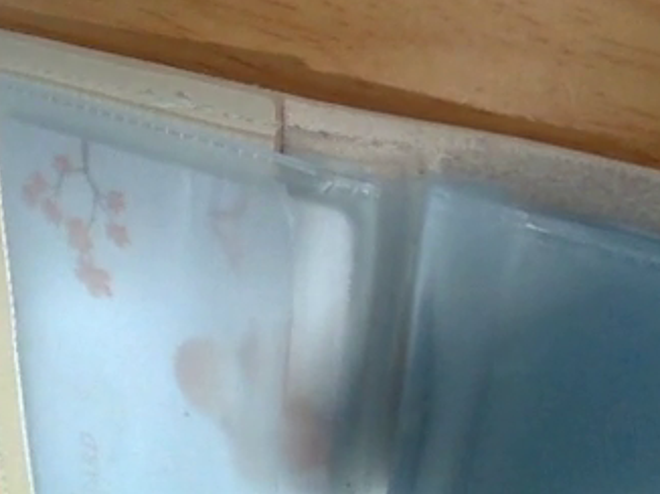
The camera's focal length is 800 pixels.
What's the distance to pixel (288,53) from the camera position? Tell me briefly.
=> It's 88 millimeters away.
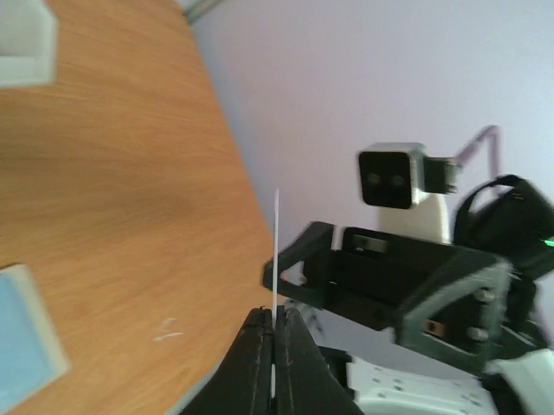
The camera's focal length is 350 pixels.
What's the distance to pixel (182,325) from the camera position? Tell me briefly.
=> It's 448 millimeters away.
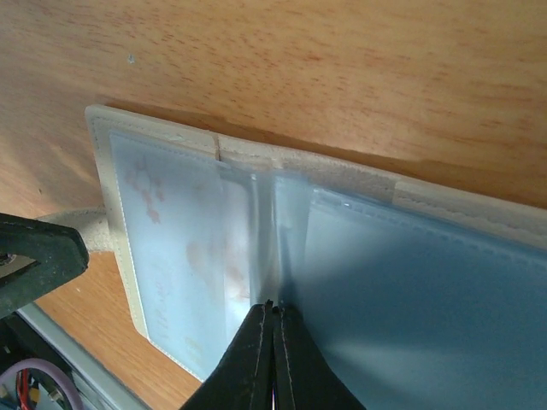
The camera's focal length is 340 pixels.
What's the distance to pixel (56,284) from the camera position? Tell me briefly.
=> It's 118 millimeters away.
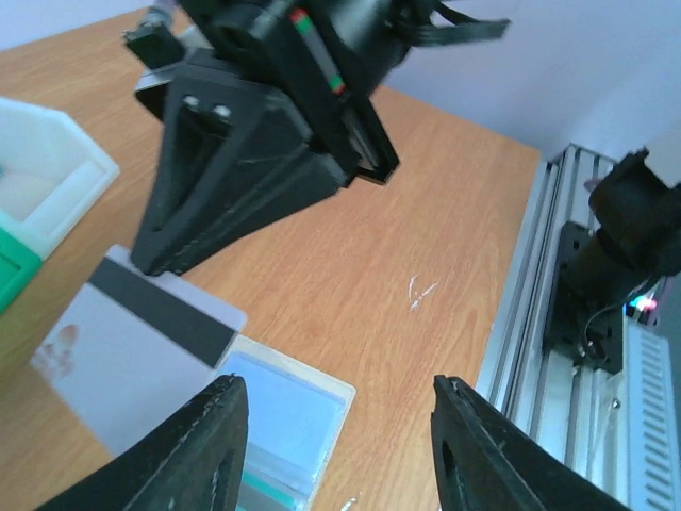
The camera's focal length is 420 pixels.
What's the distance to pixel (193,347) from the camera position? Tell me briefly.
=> It's 125 millimeters away.
